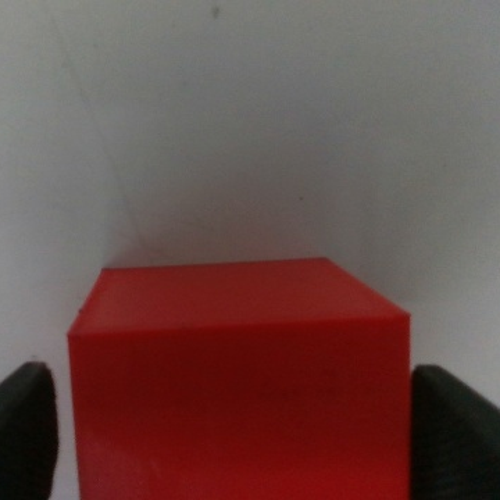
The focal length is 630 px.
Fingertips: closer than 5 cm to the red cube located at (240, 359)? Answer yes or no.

Yes

